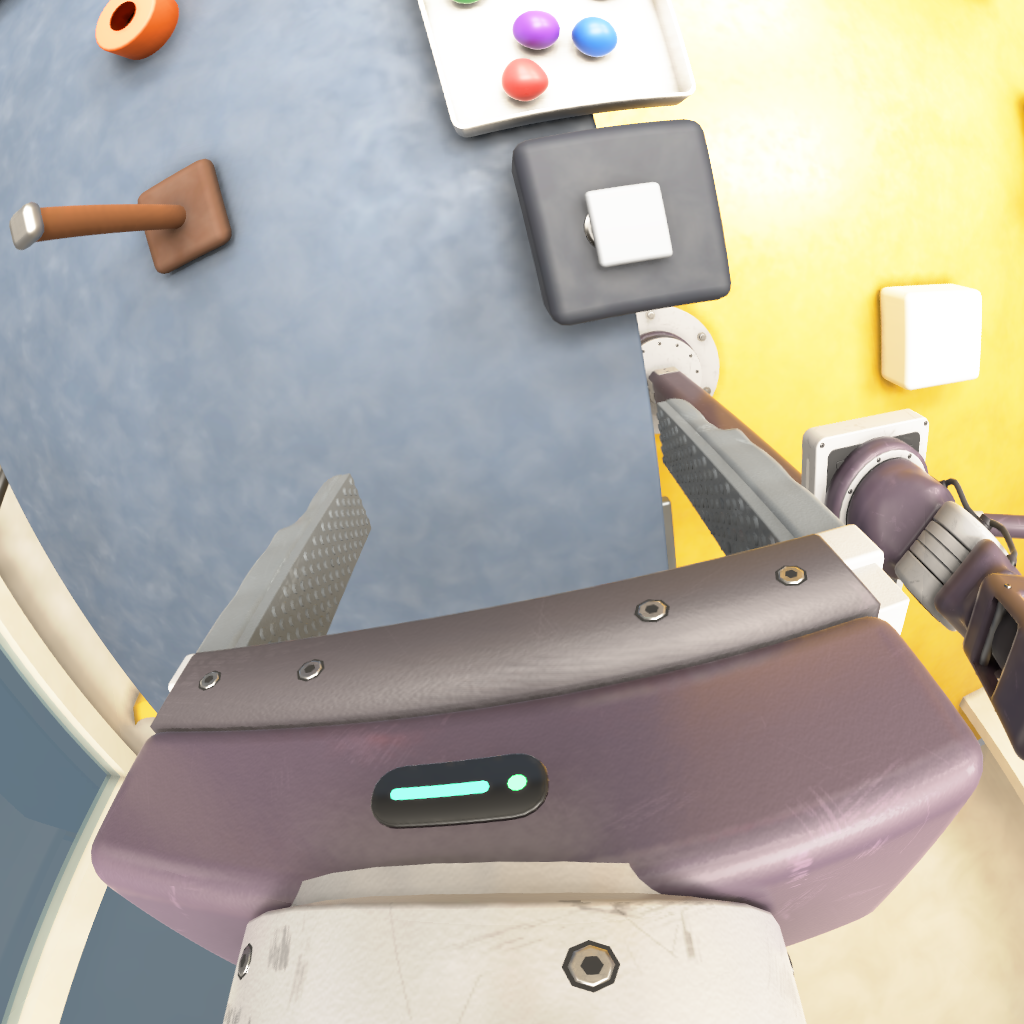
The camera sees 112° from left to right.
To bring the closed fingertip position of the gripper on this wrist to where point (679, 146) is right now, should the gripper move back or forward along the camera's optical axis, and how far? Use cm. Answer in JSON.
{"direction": "forward", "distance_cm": 14.4}

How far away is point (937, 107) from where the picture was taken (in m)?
0.91

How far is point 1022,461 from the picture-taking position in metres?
1.50

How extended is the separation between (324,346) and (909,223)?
1.70 m

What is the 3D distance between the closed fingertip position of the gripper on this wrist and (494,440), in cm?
37.0

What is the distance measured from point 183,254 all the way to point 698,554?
1.62 meters

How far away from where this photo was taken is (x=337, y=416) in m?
0.53

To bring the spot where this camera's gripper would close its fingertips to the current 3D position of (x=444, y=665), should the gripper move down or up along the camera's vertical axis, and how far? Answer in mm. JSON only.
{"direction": "down", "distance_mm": 36}

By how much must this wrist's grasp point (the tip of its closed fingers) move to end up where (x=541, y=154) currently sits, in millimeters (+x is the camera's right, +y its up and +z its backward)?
(24, 256, -151)

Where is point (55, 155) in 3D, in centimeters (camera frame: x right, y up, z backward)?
(-54.6, 42.6, -35.2)

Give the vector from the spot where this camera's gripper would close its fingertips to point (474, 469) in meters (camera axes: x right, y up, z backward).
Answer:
(-0.039, 0.030, -0.381)

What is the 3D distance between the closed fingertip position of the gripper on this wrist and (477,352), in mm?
351

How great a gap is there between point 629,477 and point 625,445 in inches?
1.53

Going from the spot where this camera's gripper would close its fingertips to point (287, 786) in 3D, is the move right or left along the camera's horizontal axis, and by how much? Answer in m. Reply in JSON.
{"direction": "left", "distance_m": 0.025}

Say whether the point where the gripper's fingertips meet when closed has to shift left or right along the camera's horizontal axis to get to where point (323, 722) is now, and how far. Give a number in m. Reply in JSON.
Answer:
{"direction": "left", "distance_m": 0.023}

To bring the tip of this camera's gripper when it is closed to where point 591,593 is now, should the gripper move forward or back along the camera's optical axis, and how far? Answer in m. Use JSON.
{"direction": "back", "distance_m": 0.110}

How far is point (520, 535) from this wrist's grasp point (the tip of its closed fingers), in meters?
0.42

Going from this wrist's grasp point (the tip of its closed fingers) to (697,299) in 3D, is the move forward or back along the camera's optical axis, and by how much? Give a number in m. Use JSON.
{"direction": "forward", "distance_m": 0.209}

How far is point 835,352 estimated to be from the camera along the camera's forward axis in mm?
1333

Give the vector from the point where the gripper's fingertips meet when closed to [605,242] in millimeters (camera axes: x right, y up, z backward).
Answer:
(73, 188, -173)
